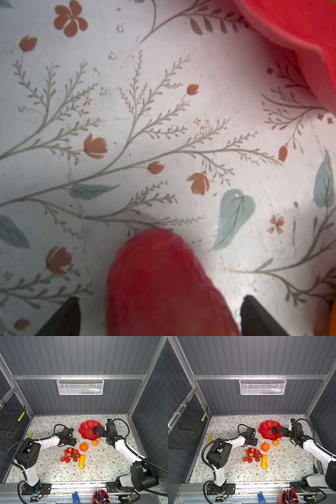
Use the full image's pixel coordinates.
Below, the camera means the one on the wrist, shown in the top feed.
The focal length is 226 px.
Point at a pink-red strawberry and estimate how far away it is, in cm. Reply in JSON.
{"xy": [172, 327], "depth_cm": 7.6}
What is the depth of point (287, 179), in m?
0.128
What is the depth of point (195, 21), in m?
0.122
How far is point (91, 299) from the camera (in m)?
0.108
